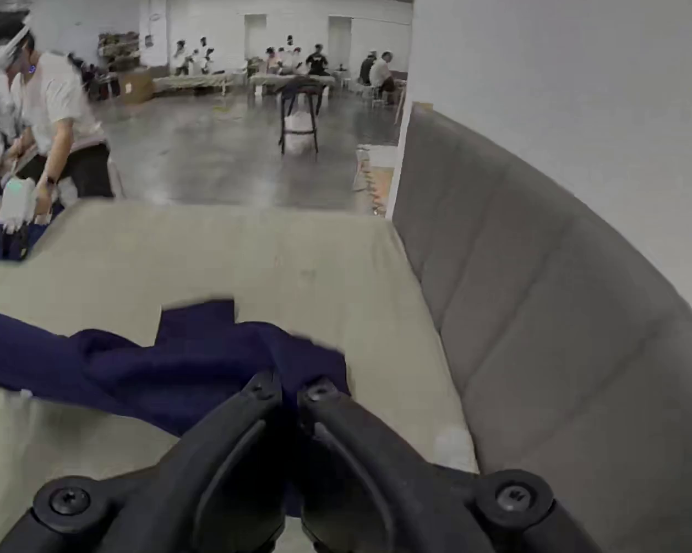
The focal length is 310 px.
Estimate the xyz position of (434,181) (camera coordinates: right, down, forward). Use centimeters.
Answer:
(20.2, -20.5, 66.6)

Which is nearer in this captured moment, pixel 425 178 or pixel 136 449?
pixel 136 449

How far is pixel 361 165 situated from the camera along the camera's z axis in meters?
2.81

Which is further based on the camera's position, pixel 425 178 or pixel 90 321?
pixel 425 178

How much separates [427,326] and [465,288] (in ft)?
0.50

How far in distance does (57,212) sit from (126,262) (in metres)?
0.53

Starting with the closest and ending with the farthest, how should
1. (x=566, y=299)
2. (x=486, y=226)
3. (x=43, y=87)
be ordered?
(x=566, y=299)
(x=486, y=226)
(x=43, y=87)

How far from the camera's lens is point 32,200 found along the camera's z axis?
1.832 feet

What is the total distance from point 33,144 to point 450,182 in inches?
66.26

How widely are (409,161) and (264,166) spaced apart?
217.1 centimetres

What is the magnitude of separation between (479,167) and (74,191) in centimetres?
145.1

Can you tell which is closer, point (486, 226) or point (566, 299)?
point (566, 299)

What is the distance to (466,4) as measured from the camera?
60.1 cm

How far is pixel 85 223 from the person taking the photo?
74.8 cm

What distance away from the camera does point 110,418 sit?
1.218 ft

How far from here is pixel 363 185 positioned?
2.52m

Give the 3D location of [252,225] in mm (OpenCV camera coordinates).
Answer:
(-272, -146, 877)

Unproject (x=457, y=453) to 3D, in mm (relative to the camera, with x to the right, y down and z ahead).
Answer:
(176, 269, 418)

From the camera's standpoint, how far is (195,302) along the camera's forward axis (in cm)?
60.8

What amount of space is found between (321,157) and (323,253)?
250.1 cm

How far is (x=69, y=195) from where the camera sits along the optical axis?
92.4cm

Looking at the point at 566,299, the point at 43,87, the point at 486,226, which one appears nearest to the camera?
the point at 566,299

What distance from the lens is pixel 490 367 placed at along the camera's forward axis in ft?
1.45
